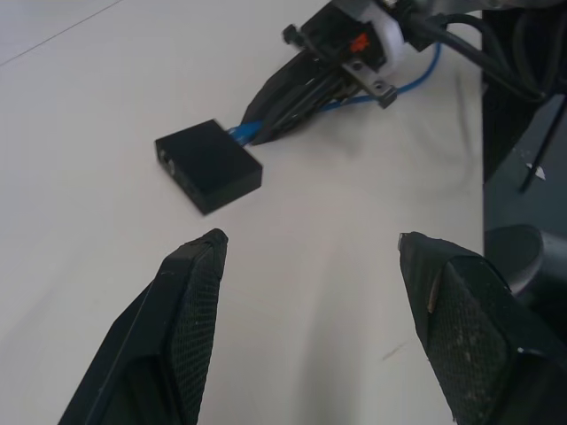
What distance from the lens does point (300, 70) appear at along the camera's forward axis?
0.790 feet

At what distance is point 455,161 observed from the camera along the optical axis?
0.269 metres

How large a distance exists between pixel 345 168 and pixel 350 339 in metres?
0.124

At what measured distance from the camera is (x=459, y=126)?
0.296 m

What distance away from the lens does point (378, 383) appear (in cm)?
16.4

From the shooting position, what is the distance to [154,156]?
0.249 meters

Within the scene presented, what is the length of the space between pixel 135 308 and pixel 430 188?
231 mm

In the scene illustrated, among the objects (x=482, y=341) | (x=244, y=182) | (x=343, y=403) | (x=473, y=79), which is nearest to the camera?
(x=482, y=341)

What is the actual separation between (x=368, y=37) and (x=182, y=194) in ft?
0.516

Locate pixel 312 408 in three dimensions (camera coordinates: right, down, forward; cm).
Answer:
(1.3, 8.7, 15.4)

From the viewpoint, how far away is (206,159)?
221mm

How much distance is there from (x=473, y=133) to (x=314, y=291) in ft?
0.682

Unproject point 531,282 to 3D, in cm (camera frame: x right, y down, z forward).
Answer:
(24.7, 6.8, 34.4)

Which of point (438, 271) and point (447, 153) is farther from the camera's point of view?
point (447, 153)

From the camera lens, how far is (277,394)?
0.508 ft

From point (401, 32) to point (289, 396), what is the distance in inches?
8.92

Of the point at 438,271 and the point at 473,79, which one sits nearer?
the point at 438,271

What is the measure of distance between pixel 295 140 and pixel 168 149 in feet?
0.307

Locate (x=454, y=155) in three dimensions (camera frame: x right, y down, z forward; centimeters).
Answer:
(13.5, -4.6, 27.4)

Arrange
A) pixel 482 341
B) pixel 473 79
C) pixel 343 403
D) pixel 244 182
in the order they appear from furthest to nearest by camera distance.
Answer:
pixel 473 79 > pixel 244 182 > pixel 343 403 > pixel 482 341

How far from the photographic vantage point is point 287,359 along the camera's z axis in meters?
0.165

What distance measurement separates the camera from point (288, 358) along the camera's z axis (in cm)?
16.6

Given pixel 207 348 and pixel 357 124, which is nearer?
pixel 207 348
